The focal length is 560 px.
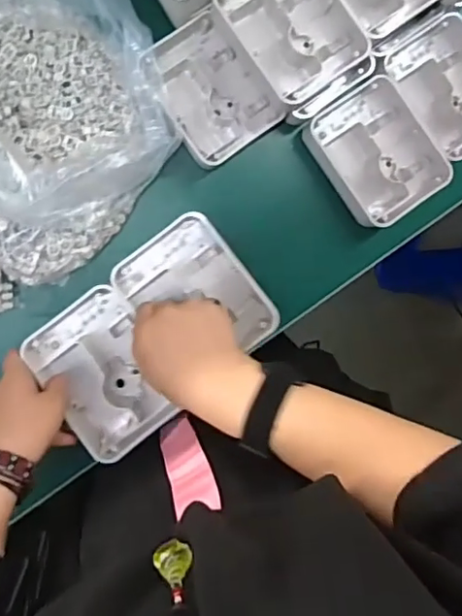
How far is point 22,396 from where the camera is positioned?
1.508 ft

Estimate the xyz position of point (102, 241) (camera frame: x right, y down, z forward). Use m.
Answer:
(-0.124, -0.066, 0.526)

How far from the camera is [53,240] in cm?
50.4

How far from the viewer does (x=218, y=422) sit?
0.420 meters

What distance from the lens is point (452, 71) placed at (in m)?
0.553

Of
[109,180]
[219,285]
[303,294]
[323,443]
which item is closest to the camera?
[323,443]

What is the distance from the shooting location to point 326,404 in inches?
16.16

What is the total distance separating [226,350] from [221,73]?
0.921ft

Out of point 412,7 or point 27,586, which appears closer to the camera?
point 27,586

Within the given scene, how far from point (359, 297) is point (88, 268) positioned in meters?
1.223

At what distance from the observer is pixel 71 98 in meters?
0.507

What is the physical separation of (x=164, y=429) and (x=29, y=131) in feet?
0.972

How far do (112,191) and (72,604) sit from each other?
0.303 m

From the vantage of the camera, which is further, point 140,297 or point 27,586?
point 140,297

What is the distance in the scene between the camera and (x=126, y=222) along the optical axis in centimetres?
53.6

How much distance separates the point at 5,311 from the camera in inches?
20.95

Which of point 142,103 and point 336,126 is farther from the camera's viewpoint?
point 336,126

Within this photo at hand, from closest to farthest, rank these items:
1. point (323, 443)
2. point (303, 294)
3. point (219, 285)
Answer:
point (323, 443), point (219, 285), point (303, 294)

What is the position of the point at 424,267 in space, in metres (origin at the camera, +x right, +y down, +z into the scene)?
(0.430, -0.098, 1.265)

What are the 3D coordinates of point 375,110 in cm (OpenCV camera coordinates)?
(14.7, -20.3, 54.8)

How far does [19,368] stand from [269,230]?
0.276 m

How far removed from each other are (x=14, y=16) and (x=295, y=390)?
1.350ft

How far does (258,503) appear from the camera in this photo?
33.1cm
